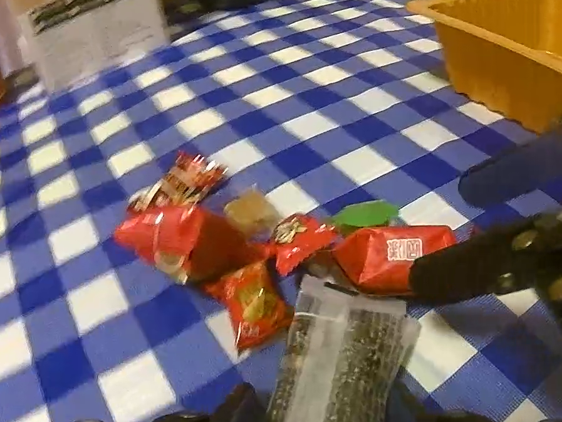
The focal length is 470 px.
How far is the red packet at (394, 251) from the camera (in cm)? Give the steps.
Actual size ~ 2.7 cm
Opposite edges: (394, 226), (395, 295)
Apparent size = sqrt((395 - 394)**2 + (295 - 226)**2) = 69 px
Distance from the camera = focal length * actual size / apparent size = 470 * 2.7 / 69 = 18.4 cm
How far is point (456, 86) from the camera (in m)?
0.317
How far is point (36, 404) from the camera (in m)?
0.172
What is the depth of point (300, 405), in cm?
14.5
